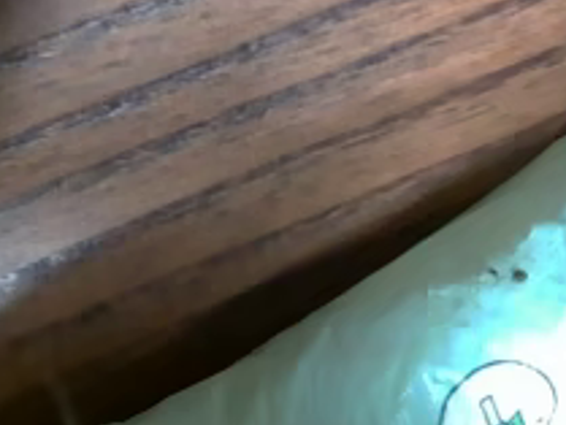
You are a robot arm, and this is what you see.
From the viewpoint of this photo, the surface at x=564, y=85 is 10cm away.
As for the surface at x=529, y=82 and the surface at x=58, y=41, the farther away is the surface at x=529, y=82.
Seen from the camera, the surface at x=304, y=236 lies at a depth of 9cm.
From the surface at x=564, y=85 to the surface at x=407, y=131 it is 2cm.
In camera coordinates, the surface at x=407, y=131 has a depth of 9cm.
